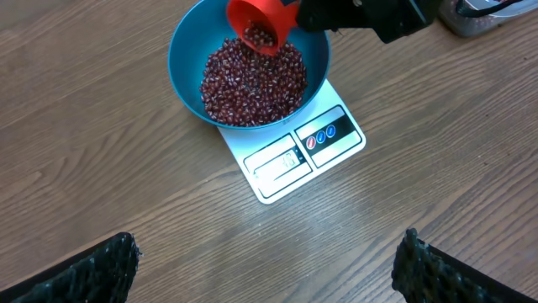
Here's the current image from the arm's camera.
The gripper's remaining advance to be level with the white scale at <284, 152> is 9 inches.
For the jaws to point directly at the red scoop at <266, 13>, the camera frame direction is up.
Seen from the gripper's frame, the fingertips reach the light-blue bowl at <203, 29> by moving 3 inches left, 2 inches up and 11 inches forward.
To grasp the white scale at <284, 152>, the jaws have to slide right.
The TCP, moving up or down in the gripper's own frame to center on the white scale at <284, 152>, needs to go 3 inches down.
